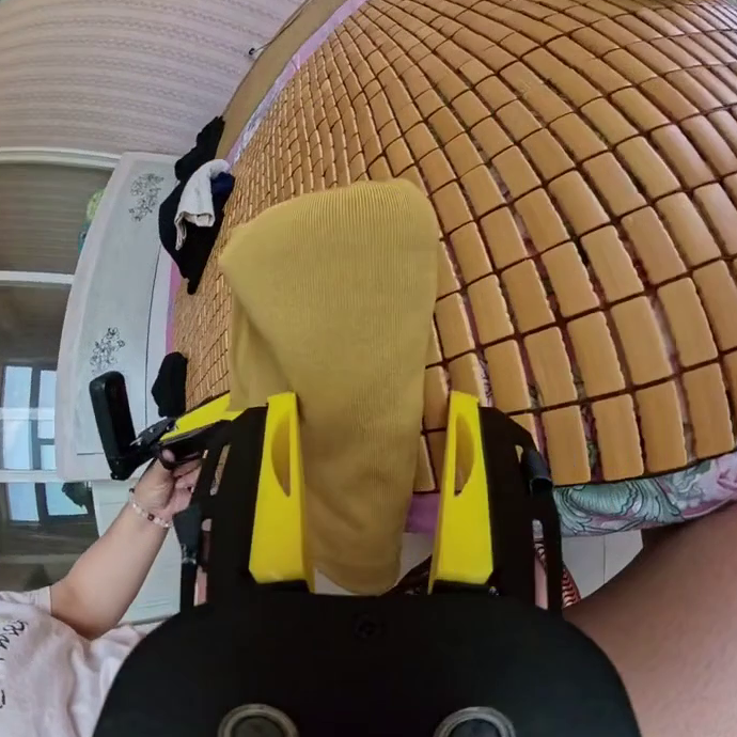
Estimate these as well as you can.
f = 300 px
> Distance, the spot at pixel (289, 189) to the spot at pixel (458, 217)? Give it in cm.
about 32.4 cm
> As seen in the photo, which lies farther from the camera: the spot at pixel (139, 225) or the spot at pixel (457, 369)?
the spot at pixel (139, 225)
> Who's closer to the camera, the spot at pixel (458, 217) or the spot at pixel (289, 189)?
the spot at pixel (458, 217)
> Please report the distance between the lens and the spot at pixel (150, 283). Give it in cm.
about 118.2 cm
> What distance is the spot at pixel (139, 419) from the camera at? Give it in cm.
about 102.9 cm
